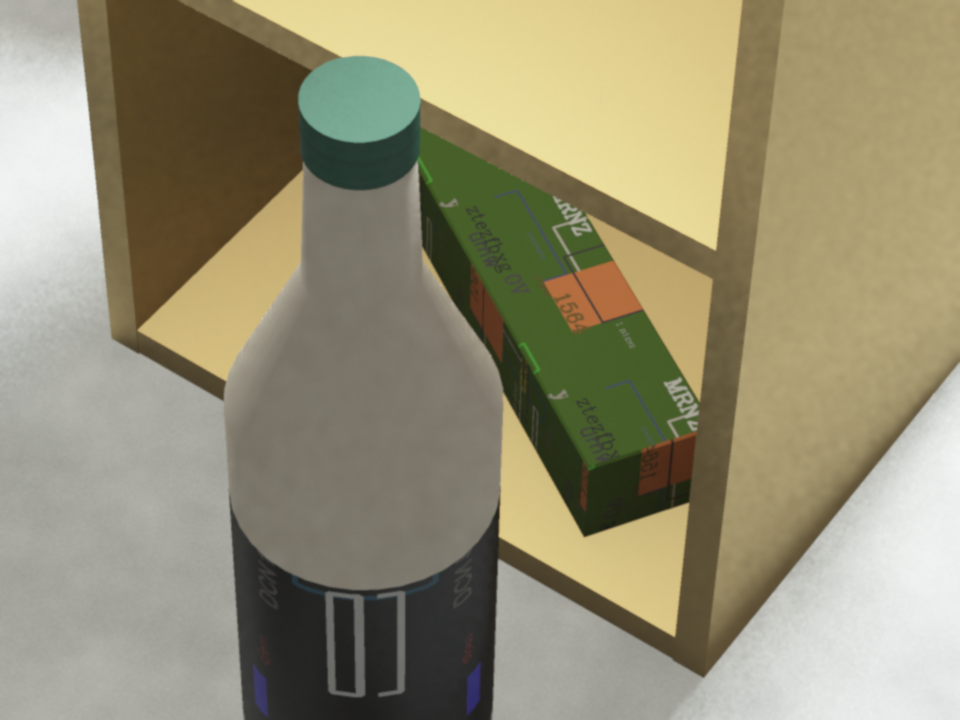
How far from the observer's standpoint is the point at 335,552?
0.90 meters

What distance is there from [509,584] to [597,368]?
0.08 meters

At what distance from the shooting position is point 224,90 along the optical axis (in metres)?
1.12

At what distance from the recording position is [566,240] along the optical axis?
3.709ft

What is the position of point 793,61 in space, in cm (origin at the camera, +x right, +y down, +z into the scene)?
(8.2, -7.8, 87.4)

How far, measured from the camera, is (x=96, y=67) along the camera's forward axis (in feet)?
3.47

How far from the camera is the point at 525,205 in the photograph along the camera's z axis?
114.1cm

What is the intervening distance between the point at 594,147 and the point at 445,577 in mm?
133

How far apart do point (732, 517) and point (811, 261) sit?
3.72 inches

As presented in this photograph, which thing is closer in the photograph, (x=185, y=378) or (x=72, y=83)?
(x=185, y=378)

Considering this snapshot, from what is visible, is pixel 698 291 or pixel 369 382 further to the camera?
pixel 698 291

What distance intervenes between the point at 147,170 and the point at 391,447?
0.26m

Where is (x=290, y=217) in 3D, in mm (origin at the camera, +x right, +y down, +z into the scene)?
(-67, -51, 1186)

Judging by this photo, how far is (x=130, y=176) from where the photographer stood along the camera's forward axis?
1.10m

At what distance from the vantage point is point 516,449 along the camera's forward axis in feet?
3.67

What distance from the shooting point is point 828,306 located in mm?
1001

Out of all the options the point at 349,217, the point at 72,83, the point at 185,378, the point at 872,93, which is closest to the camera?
the point at 349,217
